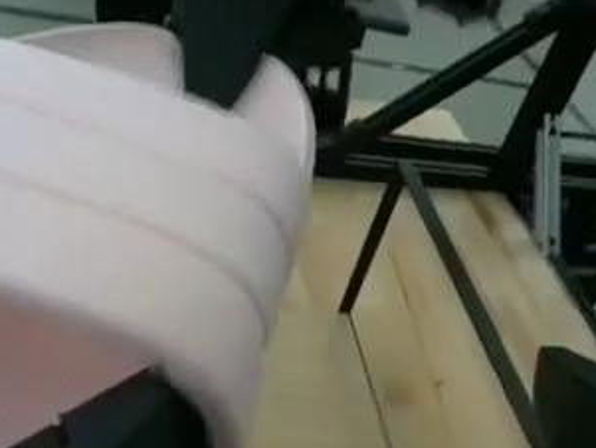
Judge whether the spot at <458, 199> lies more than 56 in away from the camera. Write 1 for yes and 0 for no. 0
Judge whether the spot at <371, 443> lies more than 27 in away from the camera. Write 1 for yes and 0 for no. 0
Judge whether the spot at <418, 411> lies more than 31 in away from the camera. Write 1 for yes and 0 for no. 0
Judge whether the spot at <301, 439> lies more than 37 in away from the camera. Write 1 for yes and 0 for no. 0
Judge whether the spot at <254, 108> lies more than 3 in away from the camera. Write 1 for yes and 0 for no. 1
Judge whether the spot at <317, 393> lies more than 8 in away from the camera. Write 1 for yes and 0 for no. 1
